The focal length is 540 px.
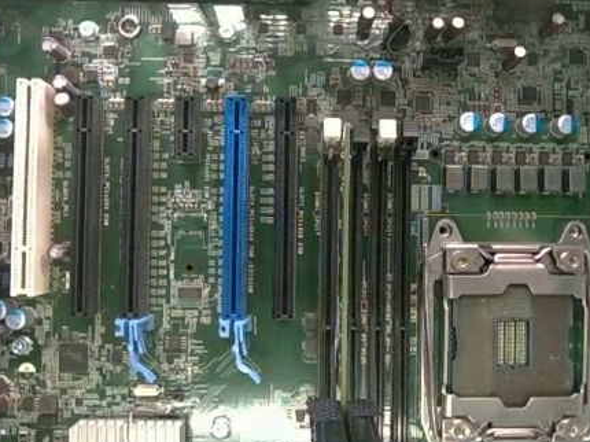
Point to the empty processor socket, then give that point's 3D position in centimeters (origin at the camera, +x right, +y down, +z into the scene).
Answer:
[512,339], at (9.2, 5.0, 22.5)

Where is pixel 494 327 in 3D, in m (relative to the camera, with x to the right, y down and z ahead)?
(0.084, 0.045, 0.225)

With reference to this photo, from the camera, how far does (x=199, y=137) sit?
228mm

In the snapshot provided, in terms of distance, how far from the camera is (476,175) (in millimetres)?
224

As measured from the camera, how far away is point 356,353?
0.742 ft

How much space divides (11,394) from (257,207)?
0.423ft

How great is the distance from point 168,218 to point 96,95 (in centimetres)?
6.0

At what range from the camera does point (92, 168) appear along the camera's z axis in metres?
0.227

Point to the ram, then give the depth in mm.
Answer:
[346,265], 225 mm

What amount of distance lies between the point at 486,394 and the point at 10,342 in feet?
0.660

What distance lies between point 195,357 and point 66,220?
7.9 cm

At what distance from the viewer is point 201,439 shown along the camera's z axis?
22.8 centimetres

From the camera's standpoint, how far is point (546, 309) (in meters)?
0.225

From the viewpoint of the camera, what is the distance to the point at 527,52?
230 mm

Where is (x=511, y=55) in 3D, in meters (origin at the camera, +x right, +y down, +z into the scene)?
(0.091, -0.070, 0.222)

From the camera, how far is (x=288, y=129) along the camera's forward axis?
223 mm
